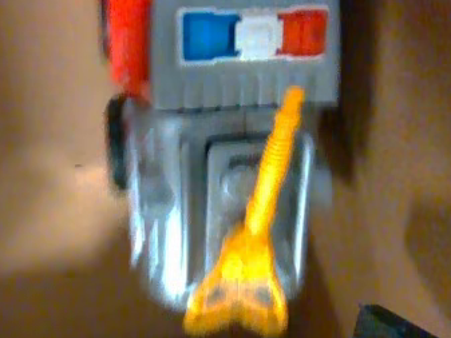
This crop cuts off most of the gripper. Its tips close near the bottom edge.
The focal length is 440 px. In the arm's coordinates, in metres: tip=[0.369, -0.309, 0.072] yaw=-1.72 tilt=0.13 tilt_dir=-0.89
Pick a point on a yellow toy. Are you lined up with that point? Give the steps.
Yellow toy: at (238, 295)
Spot straight below the gripper: (142, 191)
Gap right in the image ≈ 0.017 m
Gap up in the image ≈ 0.008 m (measured in the arm's xy plane; from this camera angle, the point appears below the landing spot)
Image right, in the arm's axes = (cos(yaw), sin(yaw)) = (cos(-1.72), sin(-1.72)) = (-0.149, -0.989)
Image up, in the arm's axes = (-sin(yaw), cos(yaw)) = (0.989, -0.149)
Move = gap right × image right + gap up × image up = 0.017 × (-0.149, -0.989) + 0.008 × (0.989, -0.149) = (0.005, -0.018) m
Goal = tip + move = (0.369, -0.309) + (0.005, -0.018) = (0.374, -0.327) m
Distance to move = √(0.005² + (-0.018)²) = 0.019 m
Lined up (within 0.02 m)? 0.019 < 0.02, so yes
